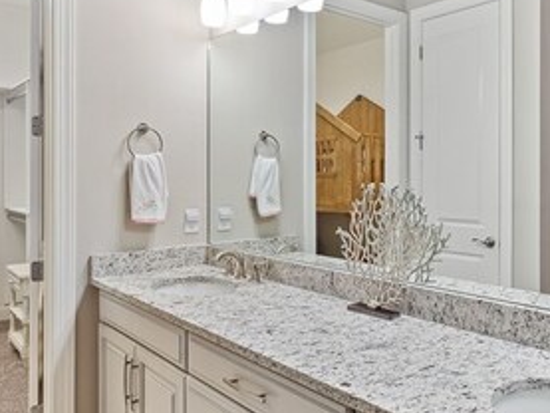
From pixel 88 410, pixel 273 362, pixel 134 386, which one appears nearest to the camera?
pixel 273 362

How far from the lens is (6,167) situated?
16.2 feet

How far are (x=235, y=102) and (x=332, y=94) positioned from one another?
672 mm

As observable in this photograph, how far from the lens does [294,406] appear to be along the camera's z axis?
123 centimetres

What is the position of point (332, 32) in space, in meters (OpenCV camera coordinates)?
(0.23, -0.67, 1.99)

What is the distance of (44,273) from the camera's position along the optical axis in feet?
7.48

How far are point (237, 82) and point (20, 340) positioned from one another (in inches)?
100

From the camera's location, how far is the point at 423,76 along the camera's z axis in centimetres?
160

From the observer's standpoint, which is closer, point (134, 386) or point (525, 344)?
point (525, 344)

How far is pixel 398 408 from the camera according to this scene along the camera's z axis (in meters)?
0.98

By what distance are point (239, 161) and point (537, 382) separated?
1719 mm

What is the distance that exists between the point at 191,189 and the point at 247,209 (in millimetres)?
301

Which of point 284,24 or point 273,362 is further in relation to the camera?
point 284,24

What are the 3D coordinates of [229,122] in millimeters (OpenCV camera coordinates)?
(-206, -413, 2561)

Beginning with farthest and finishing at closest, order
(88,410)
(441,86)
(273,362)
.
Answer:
1. (88,410)
2. (441,86)
3. (273,362)

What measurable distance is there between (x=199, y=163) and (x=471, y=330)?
1.59 meters

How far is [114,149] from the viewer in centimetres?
236

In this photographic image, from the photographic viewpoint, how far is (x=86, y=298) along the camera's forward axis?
2.34 meters

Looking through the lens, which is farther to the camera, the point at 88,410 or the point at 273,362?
the point at 88,410

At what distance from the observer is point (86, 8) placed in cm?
226

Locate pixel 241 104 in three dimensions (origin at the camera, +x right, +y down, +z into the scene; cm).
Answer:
(-15, -49, 252)

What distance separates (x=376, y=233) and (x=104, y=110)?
1.32 metres

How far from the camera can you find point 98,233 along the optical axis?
7.74 feet
